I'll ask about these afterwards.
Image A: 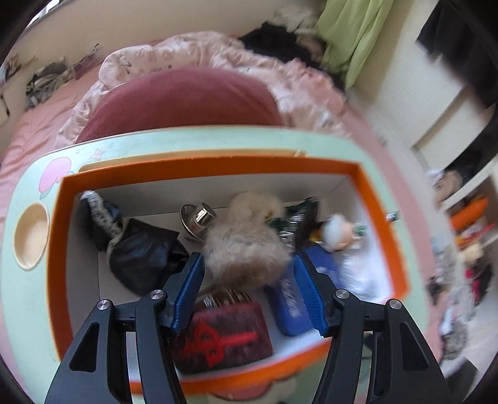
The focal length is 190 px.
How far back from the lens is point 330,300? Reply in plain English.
That's 70 mm.
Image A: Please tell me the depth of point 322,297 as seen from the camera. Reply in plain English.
It's 72 mm away.
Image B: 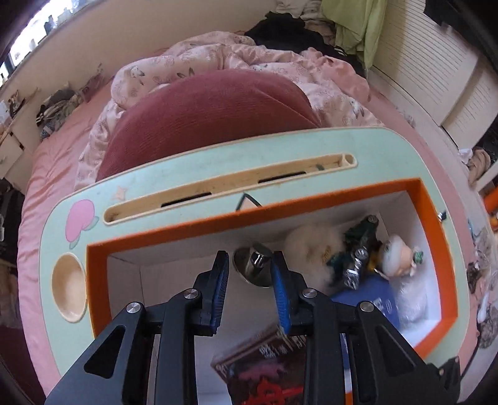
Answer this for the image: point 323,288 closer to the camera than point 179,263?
Yes.
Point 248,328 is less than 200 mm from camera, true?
Yes.
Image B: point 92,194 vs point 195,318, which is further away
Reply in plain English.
Farther: point 92,194
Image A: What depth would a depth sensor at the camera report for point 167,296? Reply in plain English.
Approximately 71 mm.
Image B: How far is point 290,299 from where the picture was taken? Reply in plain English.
I'd say 73 mm.
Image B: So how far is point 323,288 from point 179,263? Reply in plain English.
Roughly 117 mm in a straight line.
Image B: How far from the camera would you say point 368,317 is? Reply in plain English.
55 mm or so.
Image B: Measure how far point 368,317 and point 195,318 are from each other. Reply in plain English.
Estimated: 69 mm.
